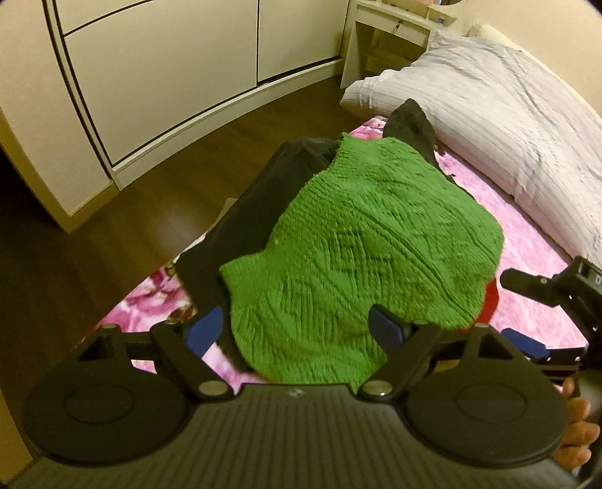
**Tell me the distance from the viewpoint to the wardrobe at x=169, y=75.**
91 centimeters

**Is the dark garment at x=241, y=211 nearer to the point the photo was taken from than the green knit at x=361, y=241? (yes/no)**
No

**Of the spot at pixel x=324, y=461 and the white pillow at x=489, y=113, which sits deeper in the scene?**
The white pillow at x=489, y=113

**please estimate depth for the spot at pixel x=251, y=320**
29 centimeters

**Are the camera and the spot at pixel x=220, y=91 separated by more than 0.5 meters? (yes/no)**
Yes

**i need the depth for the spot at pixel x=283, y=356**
29 centimeters

